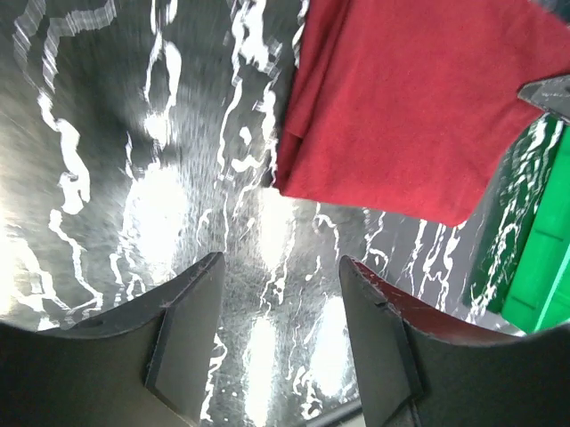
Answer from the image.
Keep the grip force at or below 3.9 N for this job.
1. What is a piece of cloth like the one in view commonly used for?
Wiping or drying things
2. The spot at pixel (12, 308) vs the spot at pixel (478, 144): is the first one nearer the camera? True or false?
true
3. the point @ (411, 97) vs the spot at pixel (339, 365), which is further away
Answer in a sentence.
The spot at pixel (339, 365) is more distant.
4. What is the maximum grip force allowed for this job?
3.9 N
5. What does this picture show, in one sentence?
A gripper's two black fingers are over a dark, white-veined marble-look surface with a reddish-brown cloth on it and a green object at the right edge.
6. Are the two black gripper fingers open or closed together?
Open
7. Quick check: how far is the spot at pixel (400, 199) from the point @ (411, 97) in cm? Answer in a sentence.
That's roughly 9.3 cm.
